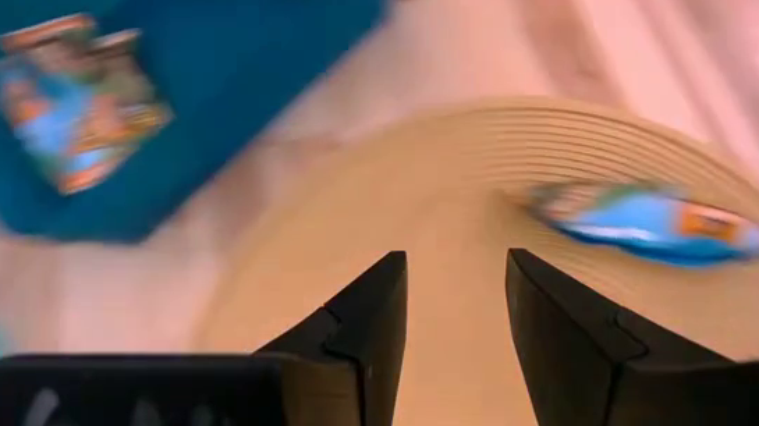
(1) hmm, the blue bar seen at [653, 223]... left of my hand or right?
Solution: Right
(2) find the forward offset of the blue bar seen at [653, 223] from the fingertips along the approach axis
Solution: 4 in
